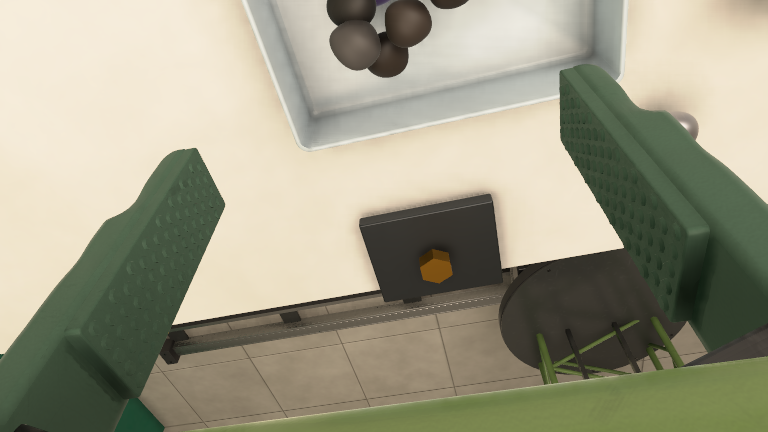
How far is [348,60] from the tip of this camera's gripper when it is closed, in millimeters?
176

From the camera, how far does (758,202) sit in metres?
0.08

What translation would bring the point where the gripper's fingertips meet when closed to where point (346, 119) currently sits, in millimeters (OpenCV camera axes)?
(-29, -57, 255)

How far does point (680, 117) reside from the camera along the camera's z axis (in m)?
0.38

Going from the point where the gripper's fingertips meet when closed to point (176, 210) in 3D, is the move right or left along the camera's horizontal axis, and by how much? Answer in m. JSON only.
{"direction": "left", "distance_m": 0.052}

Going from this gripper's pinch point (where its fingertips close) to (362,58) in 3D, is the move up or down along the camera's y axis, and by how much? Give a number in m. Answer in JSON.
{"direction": "up", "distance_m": 0.075}

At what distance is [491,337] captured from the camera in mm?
1728

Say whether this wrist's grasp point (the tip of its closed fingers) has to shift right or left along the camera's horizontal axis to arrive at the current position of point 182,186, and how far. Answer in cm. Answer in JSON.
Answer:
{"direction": "left", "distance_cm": 5.3}

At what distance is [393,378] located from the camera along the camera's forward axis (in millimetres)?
1868

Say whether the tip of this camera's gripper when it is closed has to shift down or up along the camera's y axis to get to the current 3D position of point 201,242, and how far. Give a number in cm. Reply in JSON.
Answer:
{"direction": "down", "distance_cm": 2.9}

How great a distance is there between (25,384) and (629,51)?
1.414 ft

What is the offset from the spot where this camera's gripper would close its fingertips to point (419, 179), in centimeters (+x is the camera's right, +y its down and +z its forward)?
(3.5, -1.3, 31.7)

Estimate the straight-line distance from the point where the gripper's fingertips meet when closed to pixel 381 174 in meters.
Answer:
0.31

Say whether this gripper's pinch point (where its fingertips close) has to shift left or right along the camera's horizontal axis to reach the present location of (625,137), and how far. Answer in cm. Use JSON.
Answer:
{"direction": "right", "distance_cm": 5.1}

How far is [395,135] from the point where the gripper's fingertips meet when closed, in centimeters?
29.4

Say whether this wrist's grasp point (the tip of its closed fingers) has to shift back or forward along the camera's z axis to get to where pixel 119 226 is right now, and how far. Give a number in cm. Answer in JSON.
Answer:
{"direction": "back", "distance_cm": 3.0}

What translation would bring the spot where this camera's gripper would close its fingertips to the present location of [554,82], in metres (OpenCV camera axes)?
(0.129, -0.078, 0.221)

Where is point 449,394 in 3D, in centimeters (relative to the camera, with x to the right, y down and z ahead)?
(25.7, 70.1, 193.1)

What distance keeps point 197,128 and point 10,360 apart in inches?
14.63

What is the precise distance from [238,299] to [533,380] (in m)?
1.60
